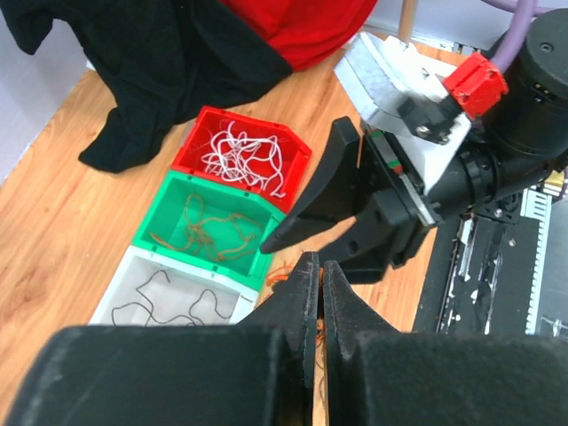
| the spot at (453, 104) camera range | 0.160 meters |
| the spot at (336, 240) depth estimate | 0.236 meters |
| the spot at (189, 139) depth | 0.591 meters |
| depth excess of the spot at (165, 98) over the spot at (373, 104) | 0.486 meters |
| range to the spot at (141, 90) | 0.632 meters |
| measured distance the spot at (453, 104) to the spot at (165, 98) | 0.571 meters |
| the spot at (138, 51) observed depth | 0.606 meters |
